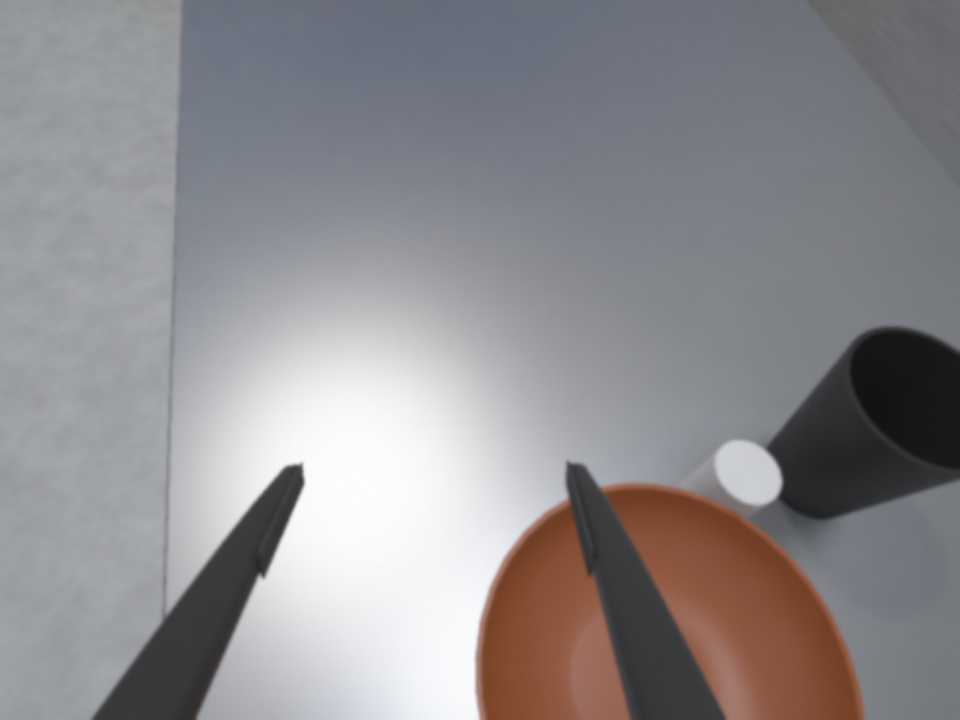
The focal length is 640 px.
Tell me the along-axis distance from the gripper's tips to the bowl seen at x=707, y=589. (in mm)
117 millimeters

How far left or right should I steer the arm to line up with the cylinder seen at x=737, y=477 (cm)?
14.8 centimeters to the right

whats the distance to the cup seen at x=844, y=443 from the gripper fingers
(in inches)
9.5 inches

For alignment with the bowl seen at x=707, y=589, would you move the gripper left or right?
Right

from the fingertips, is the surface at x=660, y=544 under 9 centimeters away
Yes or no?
No

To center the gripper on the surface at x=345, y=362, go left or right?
Left

